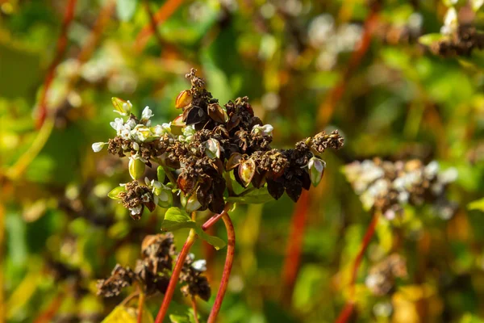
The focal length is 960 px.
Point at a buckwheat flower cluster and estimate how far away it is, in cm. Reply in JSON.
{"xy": [209, 153], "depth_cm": 19.4}
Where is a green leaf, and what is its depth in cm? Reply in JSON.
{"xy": [187, 223], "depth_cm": 20.1}
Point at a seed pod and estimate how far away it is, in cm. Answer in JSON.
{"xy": [316, 169], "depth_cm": 19.7}
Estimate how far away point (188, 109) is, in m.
0.201
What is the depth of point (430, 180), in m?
0.287
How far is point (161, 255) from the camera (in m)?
0.227
